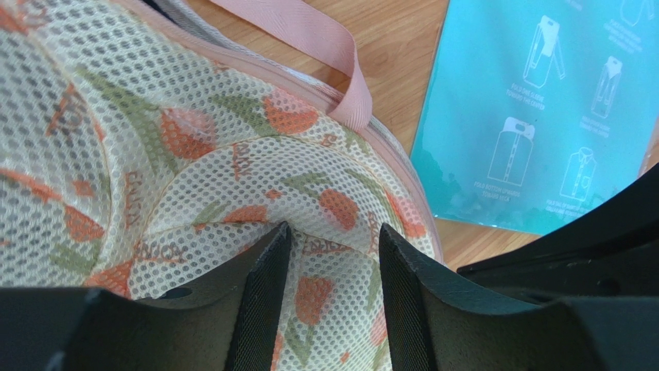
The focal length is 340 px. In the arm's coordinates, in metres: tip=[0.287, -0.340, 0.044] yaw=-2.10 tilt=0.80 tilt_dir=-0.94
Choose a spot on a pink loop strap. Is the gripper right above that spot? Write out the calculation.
Pink loop strap: pixel (287, 18)
Where the gripper would land: (324, 225)
Gap right in the picture ~ -0.011 m
Gap up in the picture ~ 0.097 m
Picture right, in the arm's axes = (cos(yaw), sin(yaw)) = (cos(-2.10), sin(-2.10)) = (-0.505, -0.863)
Picture up, in the arm's axes = (-sin(yaw), cos(yaw)) = (0.863, -0.505)
Move = gap right * picture right + gap up * picture up = -0.011 * (-0.505, -0.863) + 0.097 * (0.863, -0.505) = (0.089, -0.039) m
Target = tip + move = (0.287, -0.340) + (0.089, -0.039) = (0.376, -0.379) m
Distance to move = sqrt(0.089**2 + (-0.039)**2) = 0.097 m
Lined up (within 0.02 m)? 0.097 >= 0.02, so no
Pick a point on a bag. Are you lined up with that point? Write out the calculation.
Bag: pixel (179, 145)
Where the gripper would land: (324, 225)
Gap right in the picture ~ -0.061 m
Gap up in the picture ~ 0.037 m
Picture right, in the arm's axes = (cos(yaw), sin(yaw)) = (cos(-2.10), sin(-2.10)) = (-0.505, -0.863)
Picture up, in the arm's axes = (-sin(yaw), cos(yaw)) = (0.863, -0.505)
Move = gap right * picture right + gap up * picture up = -0.061 * (-0.505, -0.863) + 0.037 * (0.863, -0.505) = (0.063, 0.034) m
Target = tip + move = (0.287, -0.340) + (0.063, 0.034) = (0.350, -0.306) m
Distance to move = sqrt(0.063**2 + 0.034**2) = 0.072 m
Lined up (within 0.02 m)? 0.072 >= 0.02, so no
